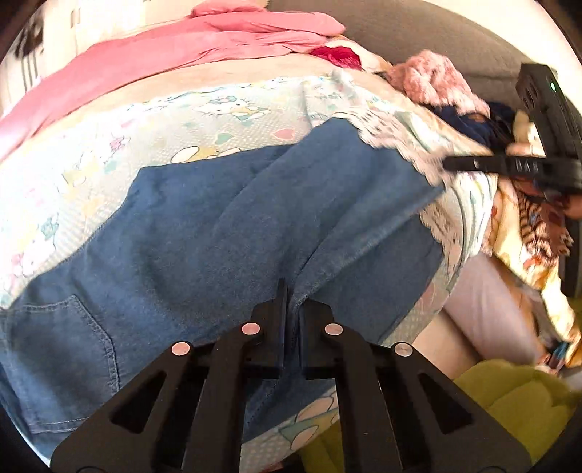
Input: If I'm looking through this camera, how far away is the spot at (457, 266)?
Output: approx. 215mm
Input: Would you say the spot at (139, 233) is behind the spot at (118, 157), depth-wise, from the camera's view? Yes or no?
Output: no
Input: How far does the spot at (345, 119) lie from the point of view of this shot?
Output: approx. 223mm
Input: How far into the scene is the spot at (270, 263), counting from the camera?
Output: approx. 147mm
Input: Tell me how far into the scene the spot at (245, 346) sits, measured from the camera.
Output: approx. 68mm
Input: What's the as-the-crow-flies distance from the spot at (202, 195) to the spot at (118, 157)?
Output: approx. 164mm
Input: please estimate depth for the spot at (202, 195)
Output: approx. 179mm
